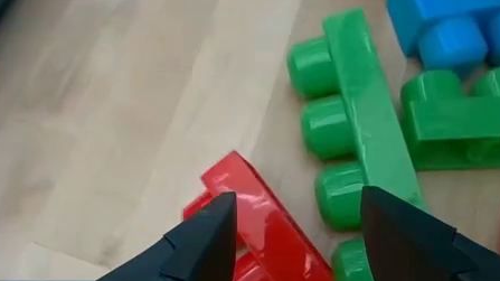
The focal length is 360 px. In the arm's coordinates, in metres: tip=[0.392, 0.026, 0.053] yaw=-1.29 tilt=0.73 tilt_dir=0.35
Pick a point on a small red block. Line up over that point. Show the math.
Small red block: pixel (266, 239)
Spot straight below the gripper: (290, 227)
Offset right in the image ~ -0.008 m
Offset up in the image ~ -0.004 m
Image right, in the arm's axes = (cos(yaw), sin(yaw)) = (cos(-1.29), sin(-1.29)) = (0.277, -0.961)
Image up, in the arm's axes = (-sin(yaw), cos(yaw)) = (0.961, 0.277)
Move = offset right * image right + offset up * image up = -0.008 * (0.277, -0.961) + (-0.004) * (0.961, 0.277) = (-0.006, 0.007) m
Target = tip + move = (0.392, 0.026) + (-0.006, 0.007) = (0.386, 0.033) m
Distance to move = sqrt((-0.006)**2 + 0.007**2) = 0.009 m
Lined up to begin with (within 0.02 m)? 0.009 < 0.02, so yes
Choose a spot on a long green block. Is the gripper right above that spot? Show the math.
Long green block: pixel (361, 158)
Spot straight below the gripper: (290, 227)
Offset right in the image ~ 0.028 m
Offset up in the image ~ 0.026 m
Image right, in the arm's axes = (cos(yaw), sin(yaw)) = (cos(-1.29), sin(-1.29)) = (0.277, -0.961)
Image up, in the arm's axes = (-sin(yaw), cos(yaw)) = (0.961, 0.277)
Move = offset right * image right + offset up * image up = 0.028 * (0.277, -0.961) + 0.026 * (0.961, 0.277) = (0.033, -0.020) m
Target = tip + move = (0.392, 0.026) + (0.033, -0.020) = (0.425, 0.006) m
Distance to move = sqrt(0.033**2 + (-0.020)**2) = 0.039 m
Lined up (within 0.02 m)? 0.039 >= 0.02, so no
